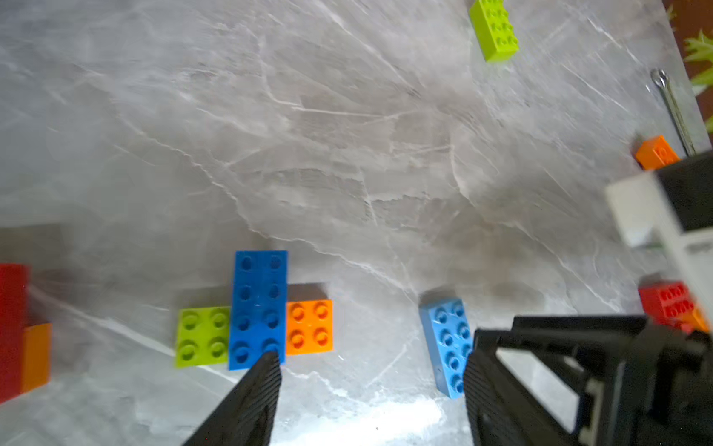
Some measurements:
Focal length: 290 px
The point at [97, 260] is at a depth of 7.7 inches.
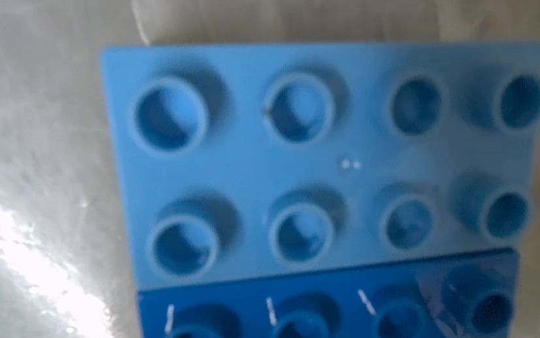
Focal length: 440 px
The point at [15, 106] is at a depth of 3.7 inches.
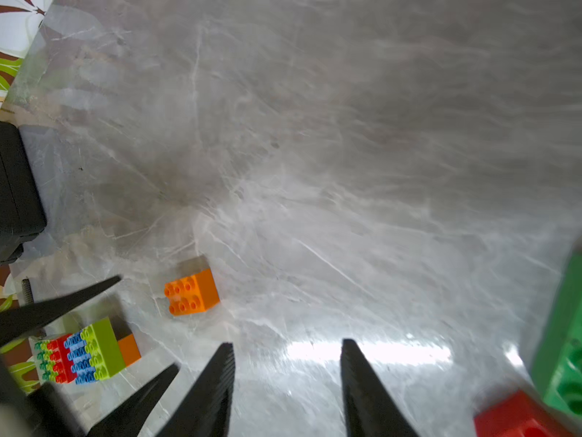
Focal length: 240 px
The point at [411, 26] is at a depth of 5.4 inches.
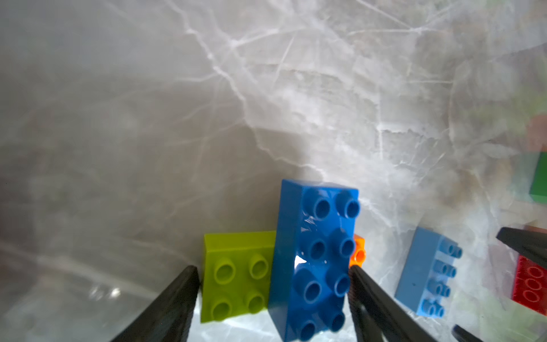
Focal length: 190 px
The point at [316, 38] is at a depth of 4.6 inches.
